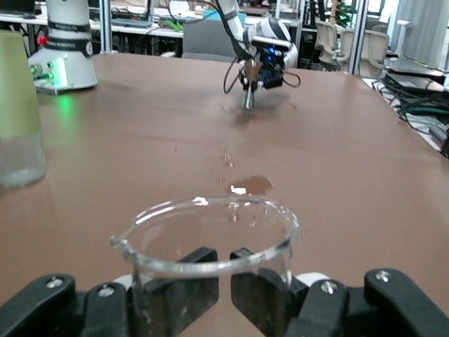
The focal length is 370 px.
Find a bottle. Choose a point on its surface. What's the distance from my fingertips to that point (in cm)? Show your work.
Where the fingertips would meet: at (226, 251), depth ≈ 16.4 cm
Bottle: at (10, 107), depth ≈ 52.4 cm
Forward = object depth − fingertip depth = 52.4 − 16.4 = 36.0 cm
Right of the fingertips ≈ -33.7 cm
Down from the fingertips ≈ -7.6 cm
Total distance = √(forward² + right² + down²) = √(36.0² + (-33.7)² + (-7.6)²) = 49.9 cm
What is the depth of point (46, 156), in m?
0.669
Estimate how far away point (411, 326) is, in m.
0.083
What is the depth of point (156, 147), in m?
0.751
